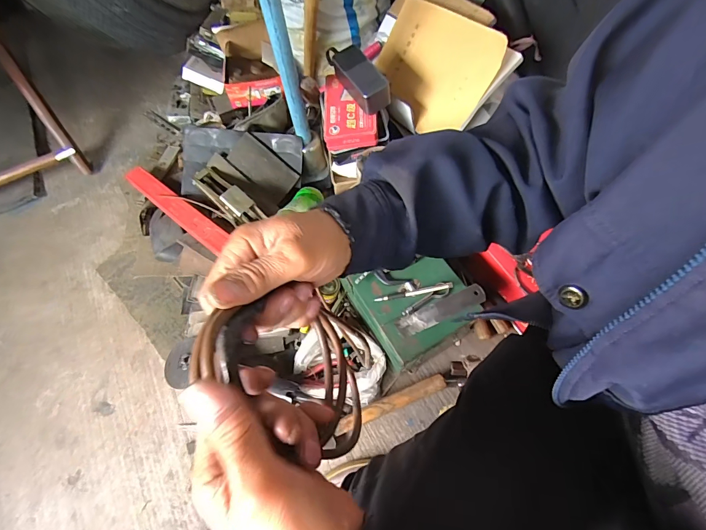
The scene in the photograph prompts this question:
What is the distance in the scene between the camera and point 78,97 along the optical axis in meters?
0.943

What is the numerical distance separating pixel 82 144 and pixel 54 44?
1.013 feet

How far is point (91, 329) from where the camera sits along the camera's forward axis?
743 millimetres

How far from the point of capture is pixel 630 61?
0.227 m

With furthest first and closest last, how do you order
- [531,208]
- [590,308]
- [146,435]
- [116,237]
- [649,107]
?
1. [116,237]
2. [146,435]
3. [531,208]
4. [590,308]
5. [649,107]

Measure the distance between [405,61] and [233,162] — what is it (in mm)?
383

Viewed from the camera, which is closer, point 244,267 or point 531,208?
point 244,267

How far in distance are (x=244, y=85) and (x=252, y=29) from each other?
0.324 feet

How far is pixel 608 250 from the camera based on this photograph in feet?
0.732

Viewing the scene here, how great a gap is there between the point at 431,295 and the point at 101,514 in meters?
0.677

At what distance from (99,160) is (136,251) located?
0.276 m

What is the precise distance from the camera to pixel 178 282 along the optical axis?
780 mm

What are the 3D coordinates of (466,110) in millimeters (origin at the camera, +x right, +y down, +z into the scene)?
(198, -270, 644)

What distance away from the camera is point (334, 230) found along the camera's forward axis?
25.7 cm

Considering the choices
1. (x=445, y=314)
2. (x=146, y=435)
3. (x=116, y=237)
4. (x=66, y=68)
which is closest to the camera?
(x=445, y=314)

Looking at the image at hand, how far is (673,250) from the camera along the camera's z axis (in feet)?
0.648

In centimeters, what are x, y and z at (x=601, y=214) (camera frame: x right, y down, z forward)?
(14.5, -3.0, 21.5)

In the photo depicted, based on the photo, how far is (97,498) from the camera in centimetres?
64.2

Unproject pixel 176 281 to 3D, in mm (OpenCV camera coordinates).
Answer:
(-374, 36, 781)

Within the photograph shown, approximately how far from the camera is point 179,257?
2.406 ft

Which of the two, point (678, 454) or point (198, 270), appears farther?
point (198, 270)

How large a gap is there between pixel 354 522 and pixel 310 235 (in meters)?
0.164

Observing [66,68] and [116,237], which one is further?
[66,68]
